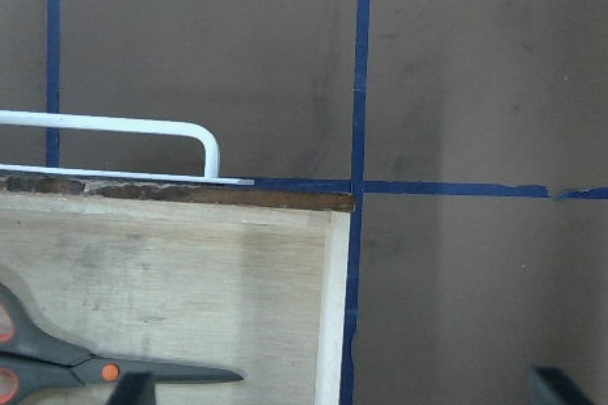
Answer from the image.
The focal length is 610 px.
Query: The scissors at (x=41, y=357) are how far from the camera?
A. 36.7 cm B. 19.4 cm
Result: A. 36.7 cm
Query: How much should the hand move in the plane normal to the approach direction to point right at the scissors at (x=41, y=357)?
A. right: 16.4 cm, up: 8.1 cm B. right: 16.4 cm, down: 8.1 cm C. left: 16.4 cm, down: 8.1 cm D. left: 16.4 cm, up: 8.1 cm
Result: C. left: 16.4 cm, down: 8.1 cm
